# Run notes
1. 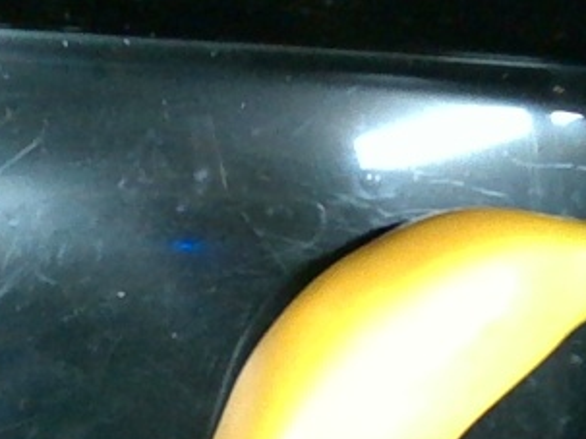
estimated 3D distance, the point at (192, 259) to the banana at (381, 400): 54 millimetres
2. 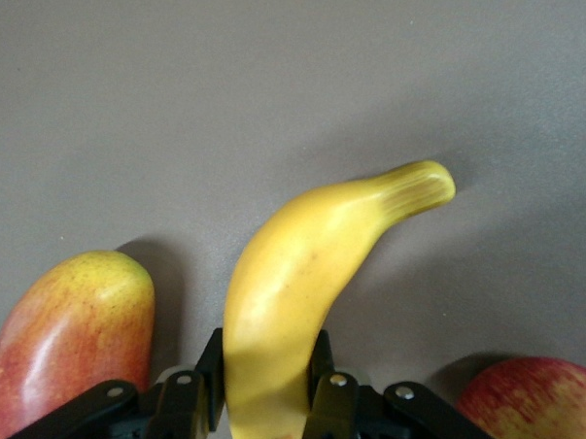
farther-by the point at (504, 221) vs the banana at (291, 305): 21 millimetres
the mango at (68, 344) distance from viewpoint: 141 millimetres
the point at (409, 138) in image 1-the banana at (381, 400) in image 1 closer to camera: the banana at (381, 400) in image 1
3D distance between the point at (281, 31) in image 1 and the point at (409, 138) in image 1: 36 millimetres
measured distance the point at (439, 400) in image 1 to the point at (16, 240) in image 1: 91 millimetres
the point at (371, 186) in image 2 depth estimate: 142 millimetres
